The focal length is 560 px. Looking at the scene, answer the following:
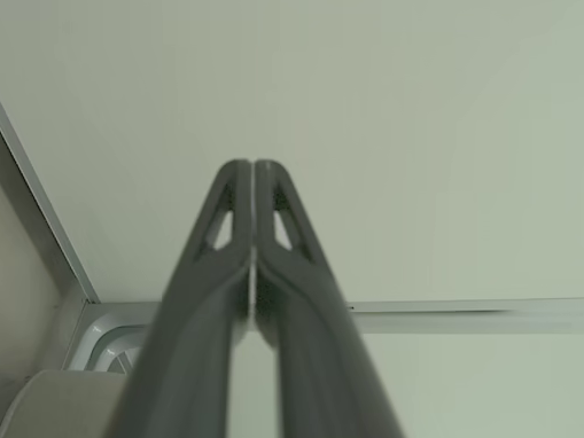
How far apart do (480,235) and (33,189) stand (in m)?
0.62

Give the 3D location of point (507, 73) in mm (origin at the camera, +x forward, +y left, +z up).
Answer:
(606, -231, 157)

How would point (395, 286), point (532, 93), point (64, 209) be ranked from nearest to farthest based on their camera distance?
1. point (532, 93)
2. point (64, 209)
3. point (395, 286)

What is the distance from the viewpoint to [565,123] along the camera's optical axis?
64.8 centimetres

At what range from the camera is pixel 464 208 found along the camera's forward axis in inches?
29.57

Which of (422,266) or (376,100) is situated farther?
(422,266)

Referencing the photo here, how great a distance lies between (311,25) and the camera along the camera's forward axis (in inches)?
22.57

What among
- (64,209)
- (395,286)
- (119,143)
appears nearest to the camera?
(119,143)

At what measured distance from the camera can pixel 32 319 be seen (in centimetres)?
87.7

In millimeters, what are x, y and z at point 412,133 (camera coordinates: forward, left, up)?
(668, -142, 102)

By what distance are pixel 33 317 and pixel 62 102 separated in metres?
0.40

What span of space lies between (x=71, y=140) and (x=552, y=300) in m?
0.72

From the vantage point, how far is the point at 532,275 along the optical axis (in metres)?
0.84

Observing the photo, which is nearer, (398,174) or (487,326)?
(398,174)

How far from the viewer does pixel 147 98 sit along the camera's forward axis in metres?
0.65

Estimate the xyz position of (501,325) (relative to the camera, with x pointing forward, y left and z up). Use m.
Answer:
(0.911, -0.319, -0.157)

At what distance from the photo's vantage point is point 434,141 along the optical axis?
26.64 inches

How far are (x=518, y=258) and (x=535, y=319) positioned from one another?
0.458 feet

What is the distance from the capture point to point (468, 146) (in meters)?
0.68

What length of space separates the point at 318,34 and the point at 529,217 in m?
0.38

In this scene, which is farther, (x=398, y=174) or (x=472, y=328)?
(x=472, y=328)

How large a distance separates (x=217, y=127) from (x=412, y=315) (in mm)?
451

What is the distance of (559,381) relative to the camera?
1.00m
